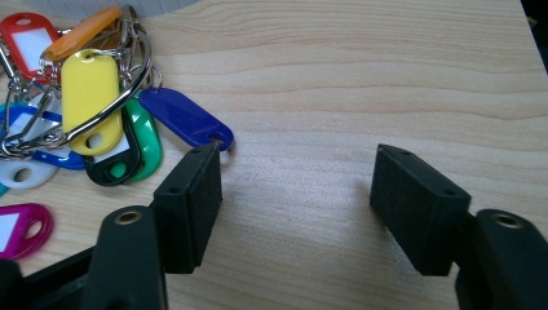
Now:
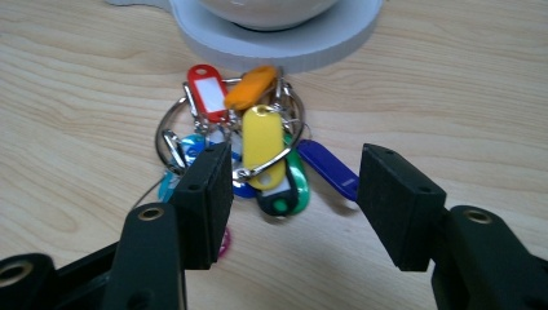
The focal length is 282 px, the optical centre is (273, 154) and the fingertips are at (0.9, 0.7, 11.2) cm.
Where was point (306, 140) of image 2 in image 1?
[157, 88]
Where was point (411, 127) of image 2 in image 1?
[291, 58]
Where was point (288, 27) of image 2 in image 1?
out of view
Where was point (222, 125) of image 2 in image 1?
[47, 84]
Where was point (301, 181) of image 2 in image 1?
[148, 138]
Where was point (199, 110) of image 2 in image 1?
[16, 69]
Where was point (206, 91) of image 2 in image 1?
[29, 45]
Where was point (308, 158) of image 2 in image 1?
[155, 109]
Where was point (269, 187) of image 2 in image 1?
[101, 151]
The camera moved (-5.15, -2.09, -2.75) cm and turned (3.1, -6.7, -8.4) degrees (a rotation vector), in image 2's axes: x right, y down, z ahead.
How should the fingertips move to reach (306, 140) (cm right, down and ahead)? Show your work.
Match in image 1: (157, 88)
Lens distortion: small
Corrected for the turn = (157, 88) rotated by (-3.1, 6.7, 8.4) degrees = (204, 93)
Shift in x = 204 - 306 = -102 px
Pixels from centre = 204 - 273 = -69 px
Depth = (focal length × move right - pixels from centre × move ahead) / shift = (282 × (-5.15) - (-69) × (-2.75)) / (-102) = (-1452.3 - 189.75) / (-102) = -1642.05 / (-102) = 16.1 cm
Right of the camera = (x - centre x) × depth / focal length = (306 - 273) × 16.1 / 282 = 1.9 cm
Down from the camera = (y - centre y) × depth / focal length = (140 - 154) × 16.1 / 282 = -0.8 cm
From the fingertips = (right, down, depth) - fingertips = (1.9, -0.8, 16.1) - (0.9, 0.7, 11.2) = (1.0, -1.5, 4.9) cm
Between the fingers? no
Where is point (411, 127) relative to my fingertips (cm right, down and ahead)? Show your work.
Match in image 1: (291, 58)
Lens distortion: small
Corrected for the turn = (291, 58) rotated by (-3.1, 6.7, 8.4) degrees = (337, 79)
Shift in x = 337 - 411 = -74 px
Pixels from centre = 337 - 273 = 64 px
Depth = (focal length × move right - pixels from centre × move ahead) / shift = (282 × (-5.15) - 64 × (-2.75)) / (-74) = (-1452.3 - (-176)) / (-74) = -1276.3 / (-74) = 17.2 cm
Right of the camera = (x - centre x) × depth / focal length = (411 - 273) × 17.2 / 282 = 8.4 cm
Down from the camera = (y - centre y) × depth / focal length = (127 - 154) × 17.2 / 282 = -1.6 cm
From the fingertips = (right, down, depth) - fingertips = (8.4, -1.6, 17.2) - (0.9, 0.7, 11.2) = (7.5, -2.3, 6.0) cm
Between the fingers? no
